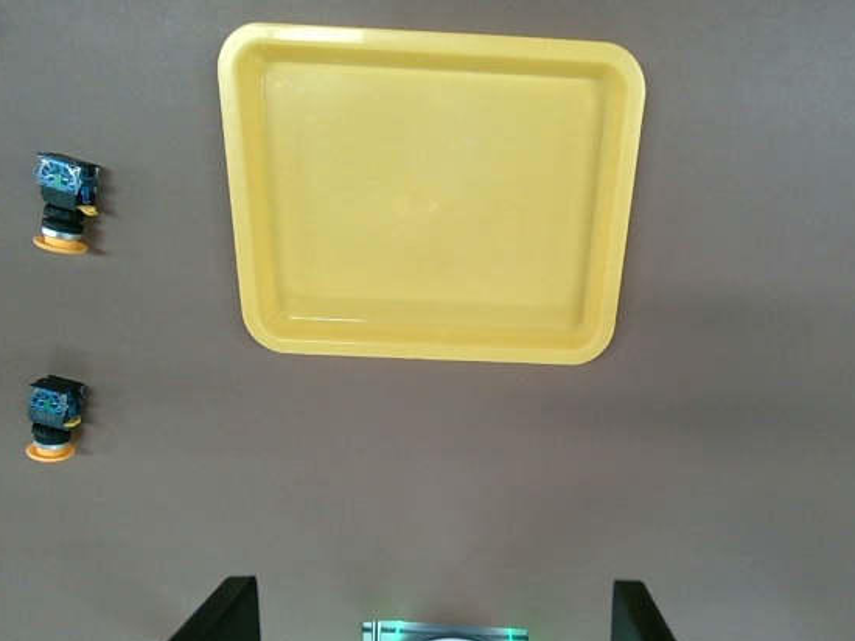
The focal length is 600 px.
the yellow tray breadth	0.33 m
the yellow tray distance from viewpoint	0.52 m
